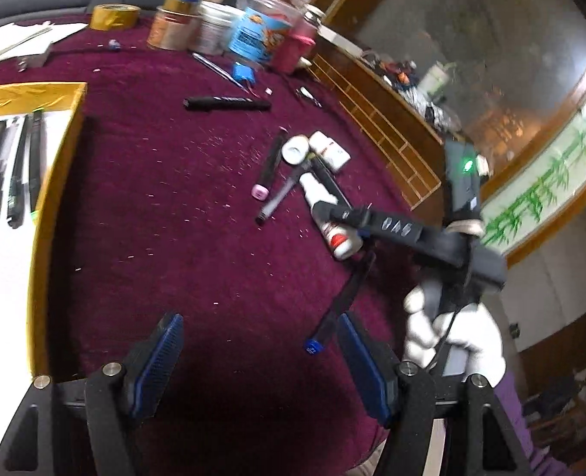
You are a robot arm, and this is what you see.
**Question:** For this image, determine the depth of the lone black marker at column 226, row 103. Use mm. Digits only.
**Answer:** 307

**Question:** Which has the lower depth value, the gold-rimmed white tray at column 58, row 170 or the wooden lattice rail at column 386, row 127?
**Answer:** gold-rimmed white tray

**Question:** Depth to the spot at column 93, row 229, please. Use mm. Digits only.
**Answer:** 145

**Question:** So which is further, the spot at column 307, row 450 or the spot at column 406, row 279?
**Answer:** spot at column 406, row 279

**Question:** Tell which is farther away: the spot at column 58, row 335 or the spot at column 111, row 304.
**Answer:** spot at column 111, row 304

**Question:** the spot at column 311, row 45 further than 890 mm from cam
**Answer:** No

**Question:** Could you estimate how far the spot at column 328, row 430 is from the camera? Use mm. Digits only.
**Answer:** 160

